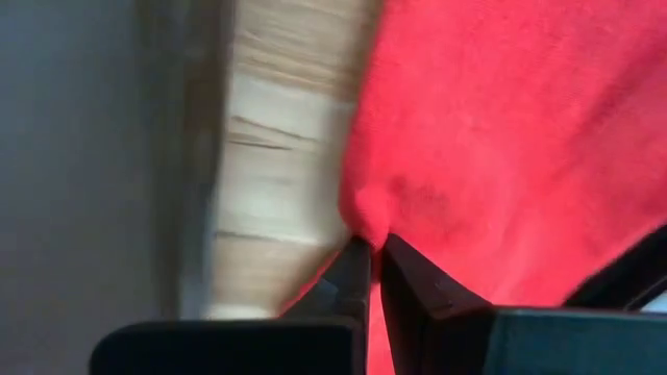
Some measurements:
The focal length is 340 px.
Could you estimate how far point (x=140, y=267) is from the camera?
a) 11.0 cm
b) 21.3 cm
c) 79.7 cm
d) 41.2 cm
a
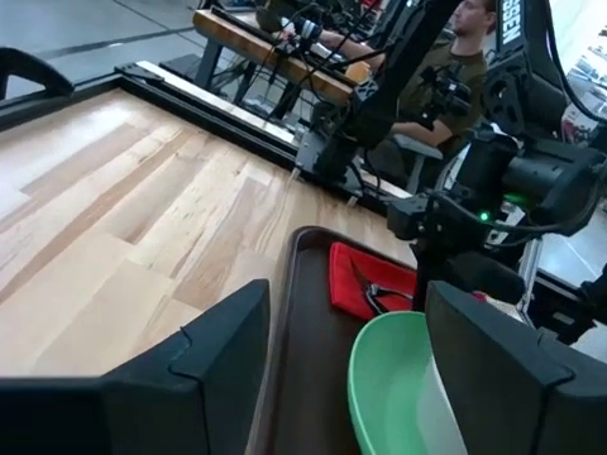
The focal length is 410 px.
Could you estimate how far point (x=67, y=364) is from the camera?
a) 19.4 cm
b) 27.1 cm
b
